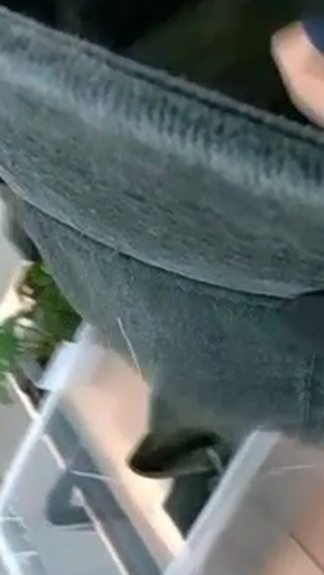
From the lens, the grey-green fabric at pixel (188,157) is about 6.8 centimeters away.
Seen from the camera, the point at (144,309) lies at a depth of 12.4 centimeters.
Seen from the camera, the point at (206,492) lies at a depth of 45.0 centimeters.
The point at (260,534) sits 41.0 centimeters from the camera.
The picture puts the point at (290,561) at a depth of 43.5 centimeters.
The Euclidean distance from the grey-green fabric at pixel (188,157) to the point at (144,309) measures 6.0 centimeters.
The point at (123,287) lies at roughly 12.2 centimeters from the camera.
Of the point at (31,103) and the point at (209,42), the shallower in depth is the point at (31,103).
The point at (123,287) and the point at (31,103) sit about 5.3 centimeters from each other.
